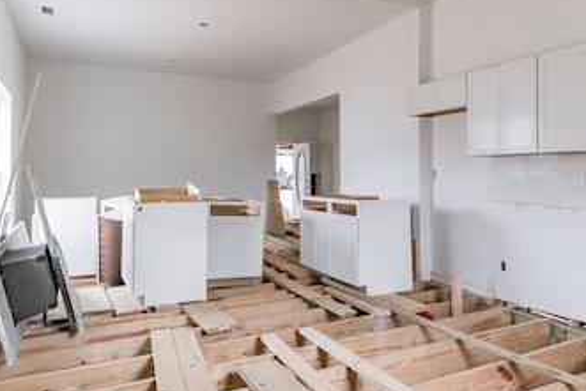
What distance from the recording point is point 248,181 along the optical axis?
8.44 meters

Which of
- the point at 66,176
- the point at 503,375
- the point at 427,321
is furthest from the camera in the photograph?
the point at 66,176

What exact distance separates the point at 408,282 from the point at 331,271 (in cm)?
63

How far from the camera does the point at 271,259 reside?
5542 mm

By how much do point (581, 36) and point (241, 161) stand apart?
5810mm

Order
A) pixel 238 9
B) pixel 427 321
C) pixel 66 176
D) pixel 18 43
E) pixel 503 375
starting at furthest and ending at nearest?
pixel 66 176 → pixel 18 43 → pixel 238 9 → pixel 427 321 → pixel 503 375

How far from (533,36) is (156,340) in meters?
3.31

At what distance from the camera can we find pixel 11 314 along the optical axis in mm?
3013

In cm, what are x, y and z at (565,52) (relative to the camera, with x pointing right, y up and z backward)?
(176, 92, -314)

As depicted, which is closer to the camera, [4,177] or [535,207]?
[535,207]

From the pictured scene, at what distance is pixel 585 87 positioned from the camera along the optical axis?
300 centimetres

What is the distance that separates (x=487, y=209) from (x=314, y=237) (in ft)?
5.04

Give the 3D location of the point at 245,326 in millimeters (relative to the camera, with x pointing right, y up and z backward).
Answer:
(-294, -858, -3348)

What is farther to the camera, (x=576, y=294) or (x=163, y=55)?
(x=163, y=55)

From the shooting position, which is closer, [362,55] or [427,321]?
[427,321]

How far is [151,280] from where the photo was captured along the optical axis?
374cm

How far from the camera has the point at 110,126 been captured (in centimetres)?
770

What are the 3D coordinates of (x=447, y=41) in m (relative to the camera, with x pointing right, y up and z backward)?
(1.41, 1.39, -4.57)

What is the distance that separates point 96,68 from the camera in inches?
301

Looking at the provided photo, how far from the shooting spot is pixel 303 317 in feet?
11.5

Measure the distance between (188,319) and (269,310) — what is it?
0.56 m

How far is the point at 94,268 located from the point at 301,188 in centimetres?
521

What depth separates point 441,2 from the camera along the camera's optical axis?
15.3ft
